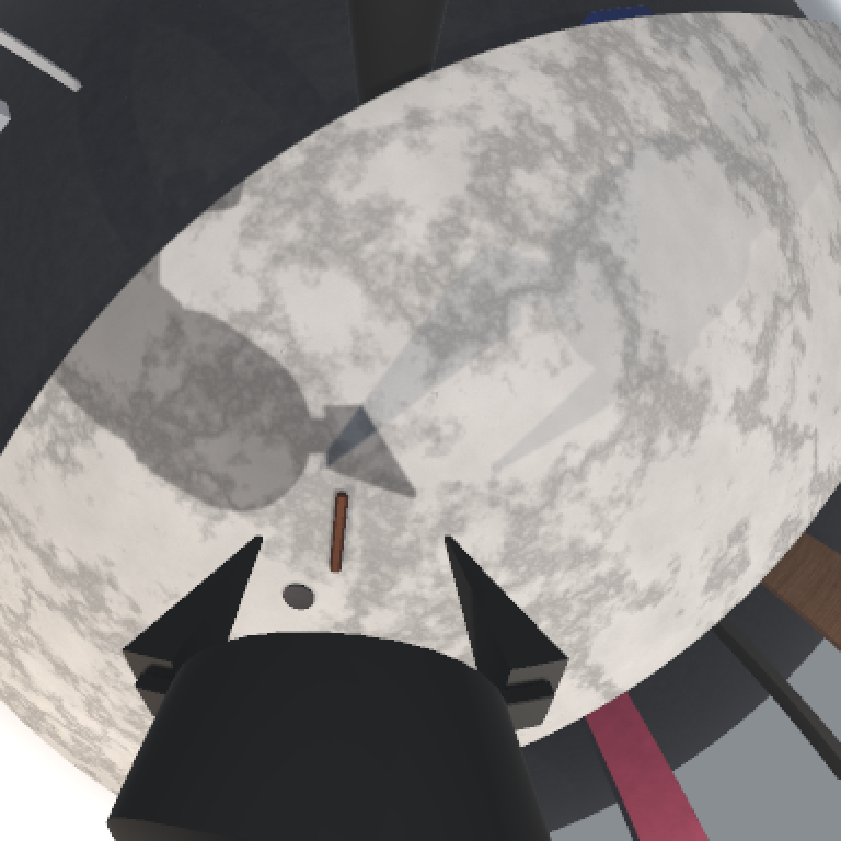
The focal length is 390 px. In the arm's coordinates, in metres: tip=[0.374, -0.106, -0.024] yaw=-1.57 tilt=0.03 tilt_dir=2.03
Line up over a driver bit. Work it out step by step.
Driver bit: at (338, 531)
Spot straight below the gripper: (356, 509)
Gap right in the picture ≈ -0.009 m
Gap up in the picture ≈ -0.010 m
Picture right, in the arm's axes = (cos(yaw), sin(yaw)) = (cos(-1.57), sin(-1.57)) = (0.001, -1.000)
Picture up, in the arm's axes = (-sin(yaw), cos(yaw)) = (1.000, 0.001)
Move = gap right × picture right + gap up × picture up = -0.009 × (0.001, -1.000) + (-0.010) × (1.000, 0.001) = (-0.010, 0.009) m
New position = tip + move = (0.374, -0.106) + (-0.010, 0.009) = (0.364, -0.097) m
Distance to move = √((-0.010)² + 0.009²) = 0.013 m
Lined up before moving (within 0.02 m)? 0.013 < 0.02, so yes
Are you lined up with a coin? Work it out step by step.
Coin: at (298, 596)
Spot straight below the gripper: (356, 509)
Gap right in the picture ≈ -0.037 m
Gap up in the picture ≈ -0.062 m
Picture right, in the arm's axes = (cos(yaw), sin(yaw)) = (cos(-1.57), sin(-1.57)) = (0.001, -1.000)
Picture up, in the arm's axes = (-sin(yaw), cos(yaw)) = (1.000, 0.001)
Move = gap right × picture right + gap up × picture up = -0.037 × (0.001, -1.000) + (-0.062) × (1.000, 0.001) = (-0.062, 0.037) m
New position = tip + move = (0.374, -0.106) + (-0.062, 0.037) = (0.312, -0.069) m
Distance to move = √((-0.062)² + 0.037²) = 0.072 m
Lined up (within 0.02 m)? 0.072 ≥ 0.02, so no
